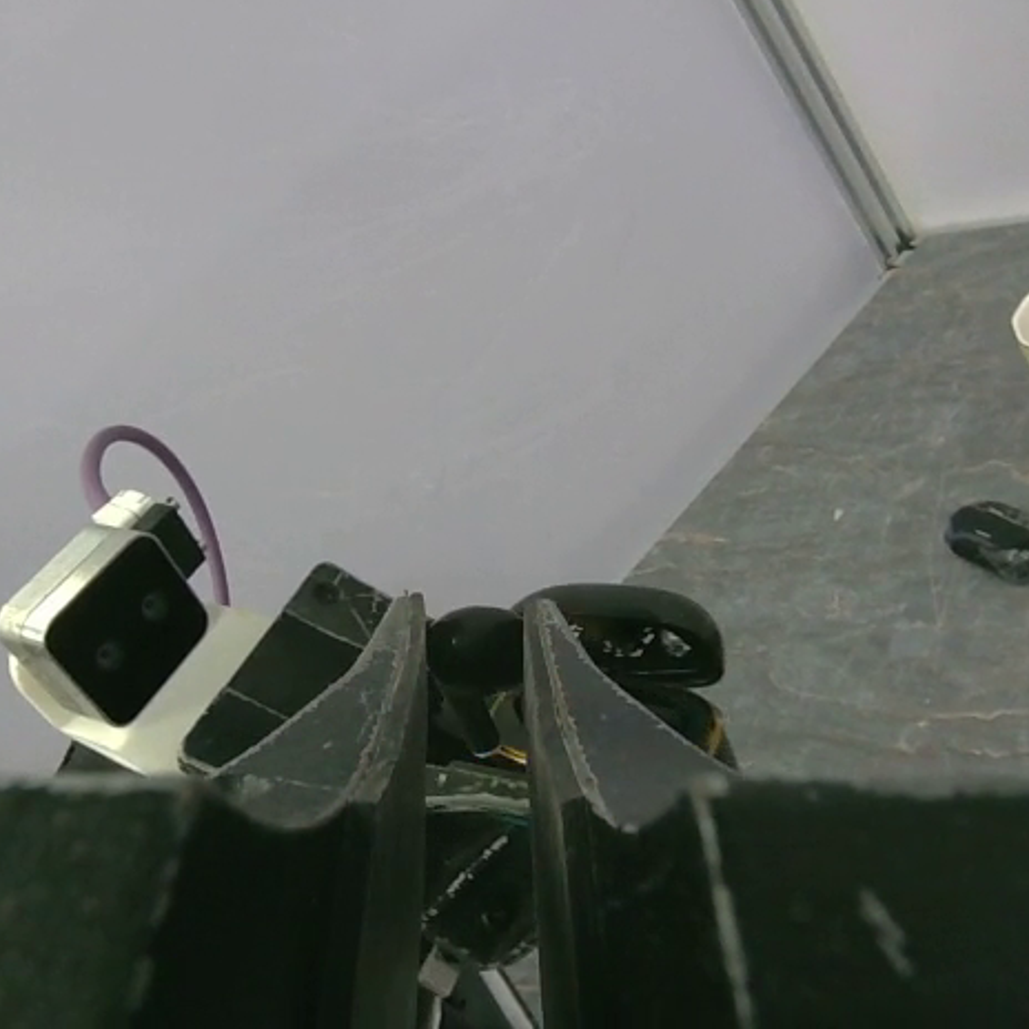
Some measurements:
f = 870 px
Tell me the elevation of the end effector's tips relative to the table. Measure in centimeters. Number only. 33.1
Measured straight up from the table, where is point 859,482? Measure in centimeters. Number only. 0.0
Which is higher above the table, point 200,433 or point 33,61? point 33,61
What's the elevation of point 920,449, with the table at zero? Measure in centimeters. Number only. 0.0
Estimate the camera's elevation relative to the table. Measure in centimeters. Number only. 40.2
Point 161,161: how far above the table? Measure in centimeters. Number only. 46.9
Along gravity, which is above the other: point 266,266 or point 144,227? point 144,227
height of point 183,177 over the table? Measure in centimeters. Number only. 45.2
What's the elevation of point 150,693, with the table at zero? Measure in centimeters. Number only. 33.0
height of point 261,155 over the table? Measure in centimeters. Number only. 42.9
